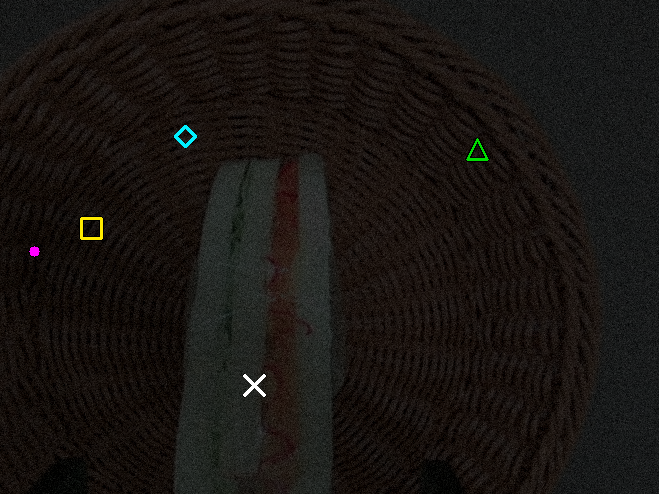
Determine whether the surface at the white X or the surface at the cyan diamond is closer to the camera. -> The surface at the white X is in front.
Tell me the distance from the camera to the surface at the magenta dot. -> I'd say 26.2 centimeters.
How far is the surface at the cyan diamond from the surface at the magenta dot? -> About 9.1 centimeters.
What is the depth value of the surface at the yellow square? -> 26.5 centimeters, roughly.
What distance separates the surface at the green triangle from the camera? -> Somewhere near 24.7 centimeters.
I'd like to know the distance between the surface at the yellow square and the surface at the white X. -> About 13.5 centimeters apart.
